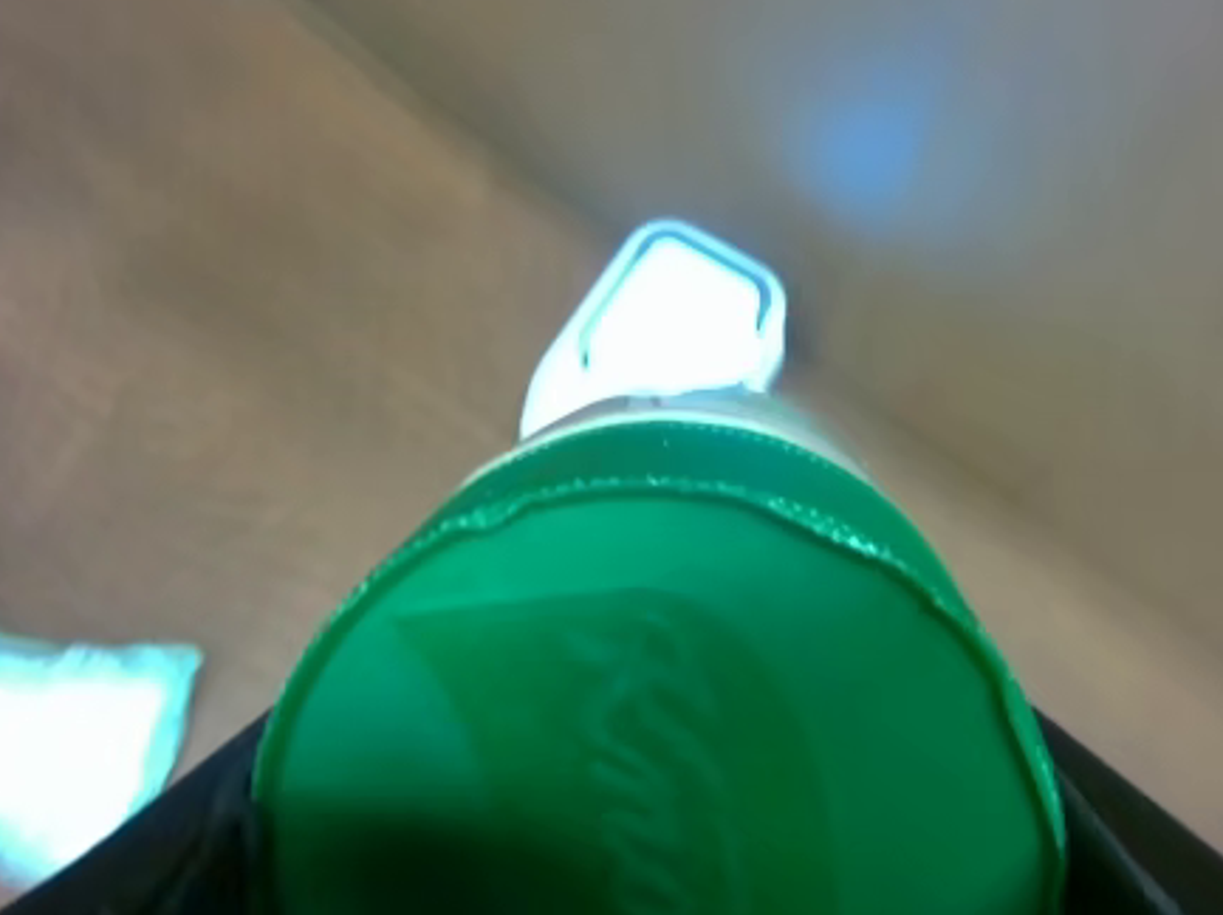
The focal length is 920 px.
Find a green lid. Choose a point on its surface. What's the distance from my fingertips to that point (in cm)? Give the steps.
Where the fingertips would meet: pixel (682, 750), depth ≈ 9.5 cm
Green lid: pixel (651, 710), depth ≈ 7.0 cm
Ahead = object depth - fingertip depth = 7.0 - 9.5 = -2.5 cm
Right of the fingertips ≈ -0.2 cm
Down from the fingertips ≈ -1.2 cm
Distance = sqrt(ahead^2 + right^2 + down^2) = sqrt((-2.5)^2 + (-0.2)^2 + (-1.2)^2) = 2.8 cm
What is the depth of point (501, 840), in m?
0.072
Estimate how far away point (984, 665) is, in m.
0.071
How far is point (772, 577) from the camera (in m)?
0.069
